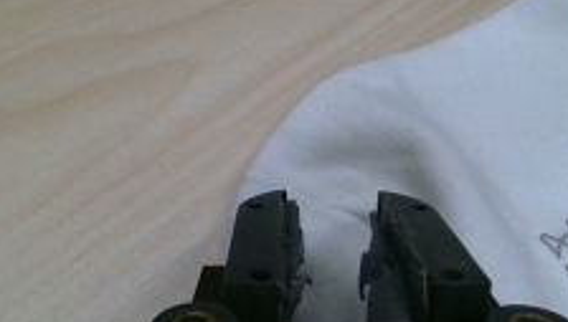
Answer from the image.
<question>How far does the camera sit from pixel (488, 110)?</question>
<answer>~0.123 meters</answer>
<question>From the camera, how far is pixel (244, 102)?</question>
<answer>~0.137 meters</answer>
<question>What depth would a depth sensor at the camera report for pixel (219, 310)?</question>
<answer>~0.069 meters</answer>
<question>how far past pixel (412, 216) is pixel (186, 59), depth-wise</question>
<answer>~0.055 meters</answer>
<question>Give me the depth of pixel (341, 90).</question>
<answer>~0.121 meters</answer>
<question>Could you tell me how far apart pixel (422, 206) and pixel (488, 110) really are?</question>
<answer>~0.042 meters</answer>
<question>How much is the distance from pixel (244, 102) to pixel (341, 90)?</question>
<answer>~0.027 meters</answer>
